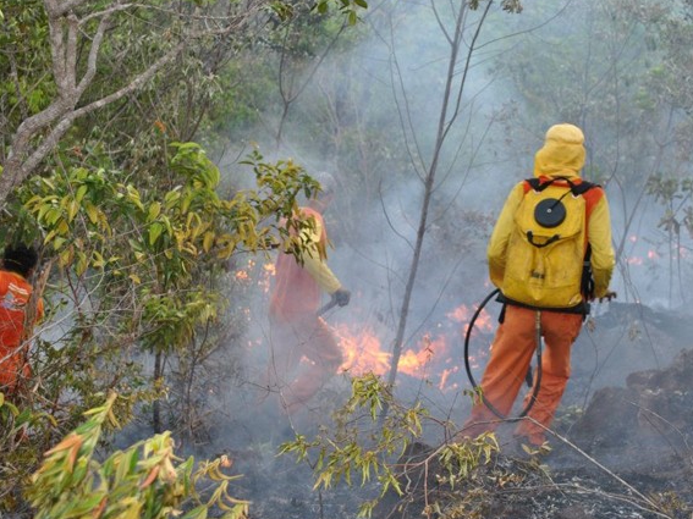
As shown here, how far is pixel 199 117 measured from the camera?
216 inches

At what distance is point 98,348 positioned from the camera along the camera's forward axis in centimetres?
404

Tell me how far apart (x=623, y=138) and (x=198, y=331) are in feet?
23.2

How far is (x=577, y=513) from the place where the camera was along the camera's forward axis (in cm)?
428

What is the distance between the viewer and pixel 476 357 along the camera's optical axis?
8.86 meters

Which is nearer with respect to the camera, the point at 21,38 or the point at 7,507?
the point at 7,507

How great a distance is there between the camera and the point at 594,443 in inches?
242

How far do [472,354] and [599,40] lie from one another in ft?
17.0

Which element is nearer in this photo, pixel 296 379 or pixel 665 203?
pixel 296 379

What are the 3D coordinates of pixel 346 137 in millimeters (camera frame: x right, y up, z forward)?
(0, 1481, 10602)

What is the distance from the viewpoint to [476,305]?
31.2 feet

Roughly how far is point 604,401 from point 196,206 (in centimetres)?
390

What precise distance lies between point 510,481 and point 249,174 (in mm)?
5023

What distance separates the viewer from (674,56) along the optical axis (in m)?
9.70

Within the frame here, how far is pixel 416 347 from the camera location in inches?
341

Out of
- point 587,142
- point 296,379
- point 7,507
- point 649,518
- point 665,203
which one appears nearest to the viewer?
point 7,507

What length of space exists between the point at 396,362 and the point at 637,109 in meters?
6.15

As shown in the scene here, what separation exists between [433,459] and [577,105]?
22.2ft

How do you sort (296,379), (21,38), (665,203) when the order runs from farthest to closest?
1. (665,203)
2. (296,379)
3. (21,38)

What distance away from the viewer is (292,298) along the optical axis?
270 inches

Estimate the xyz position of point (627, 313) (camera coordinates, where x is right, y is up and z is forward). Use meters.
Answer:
(3.11, -0.59, 9.73)

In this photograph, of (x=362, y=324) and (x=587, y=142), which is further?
(x=587, y=142)

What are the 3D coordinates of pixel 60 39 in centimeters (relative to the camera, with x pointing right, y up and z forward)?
(-118, 91, 358)
